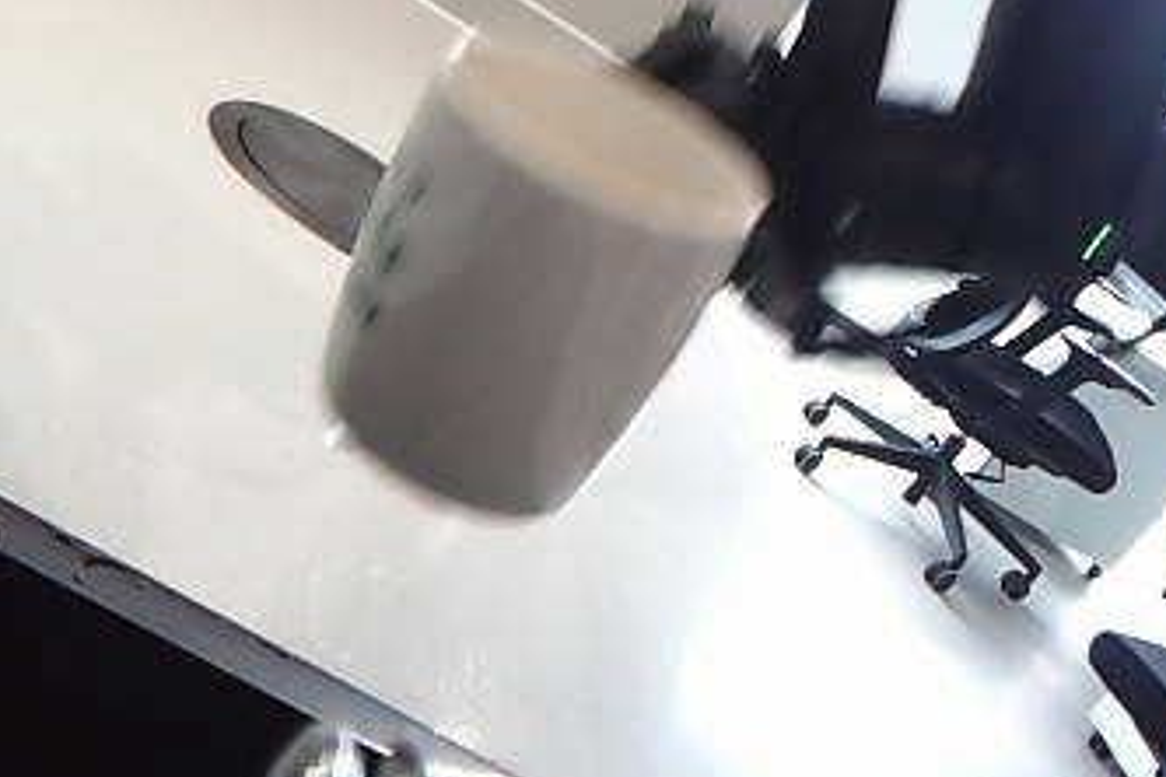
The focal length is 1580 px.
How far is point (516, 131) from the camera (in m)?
0.368
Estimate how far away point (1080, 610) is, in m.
3.644
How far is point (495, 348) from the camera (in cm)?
37.0
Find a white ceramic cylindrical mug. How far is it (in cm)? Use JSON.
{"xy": [565, 211], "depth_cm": 35.6}
